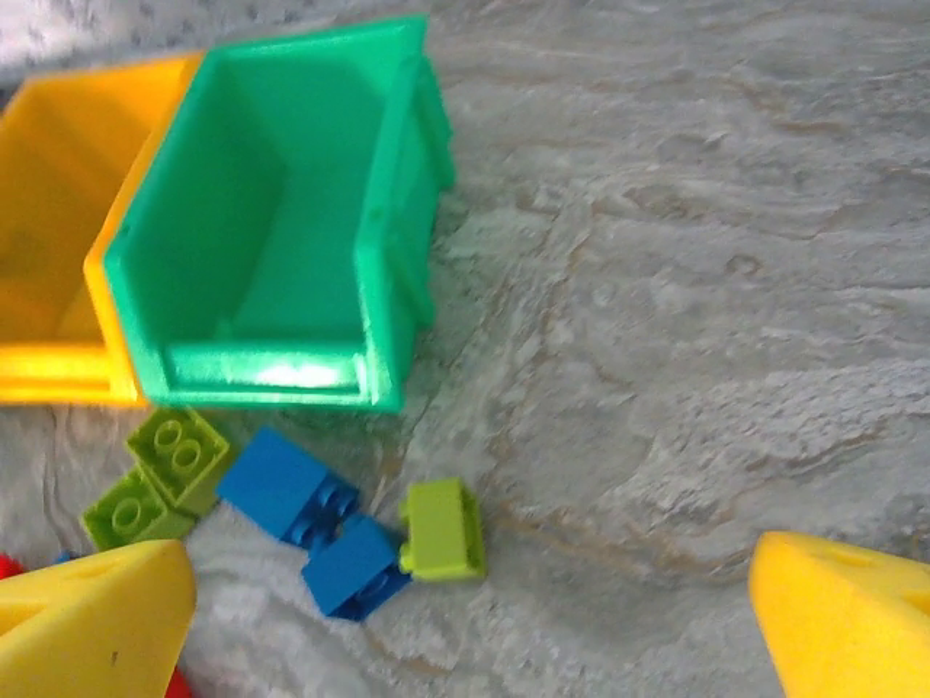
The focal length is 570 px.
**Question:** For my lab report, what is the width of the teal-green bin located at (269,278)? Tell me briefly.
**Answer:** I'd put it at 13.7 centimeters.

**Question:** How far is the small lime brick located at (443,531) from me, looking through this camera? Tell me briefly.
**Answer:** 19.5 centimeters from the camera.

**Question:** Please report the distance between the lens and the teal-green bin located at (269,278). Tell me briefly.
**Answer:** I'd estimate 31.0 centimeters.

